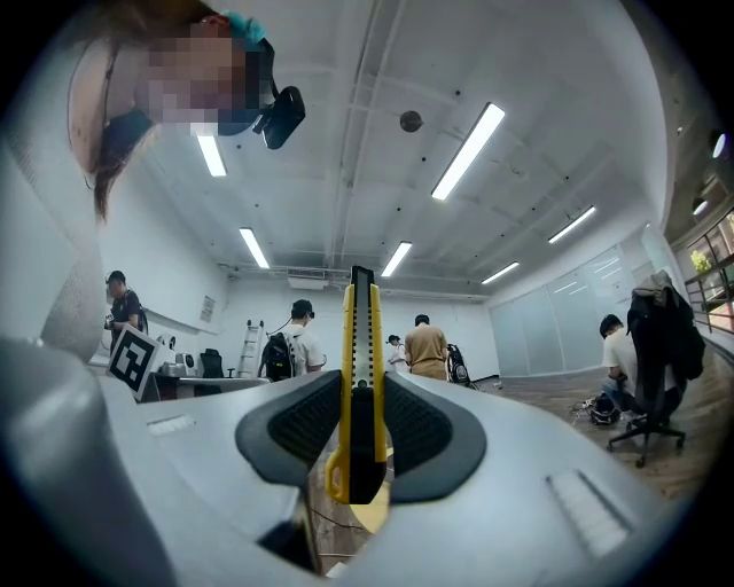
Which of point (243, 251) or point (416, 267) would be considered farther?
point (416, 267)

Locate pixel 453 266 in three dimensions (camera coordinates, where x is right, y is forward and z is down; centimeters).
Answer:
(259.4, 473.8, -64.1)

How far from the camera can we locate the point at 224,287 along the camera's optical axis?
3.516m

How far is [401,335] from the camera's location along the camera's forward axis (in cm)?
404.5

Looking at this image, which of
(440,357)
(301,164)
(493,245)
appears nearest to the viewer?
(440,357)

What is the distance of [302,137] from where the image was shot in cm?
154.1

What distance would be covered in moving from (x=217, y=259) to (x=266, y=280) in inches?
49.64

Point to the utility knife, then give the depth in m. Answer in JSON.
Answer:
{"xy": [359, 344], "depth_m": 0.111}

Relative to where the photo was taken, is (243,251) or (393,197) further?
(243,251)

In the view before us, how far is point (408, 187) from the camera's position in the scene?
245.3 centimetres

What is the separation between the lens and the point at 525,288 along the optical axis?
339.4cm

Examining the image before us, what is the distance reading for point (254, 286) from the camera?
3880 mm

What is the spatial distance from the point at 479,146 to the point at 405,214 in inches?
75.31

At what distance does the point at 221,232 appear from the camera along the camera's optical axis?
8.911ft

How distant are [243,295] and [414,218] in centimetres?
424.3

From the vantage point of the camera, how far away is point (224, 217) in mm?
2415

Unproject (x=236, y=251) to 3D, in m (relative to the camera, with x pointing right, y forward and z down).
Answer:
(-2.863, 3.317, -0.821)

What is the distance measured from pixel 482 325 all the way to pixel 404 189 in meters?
4.318
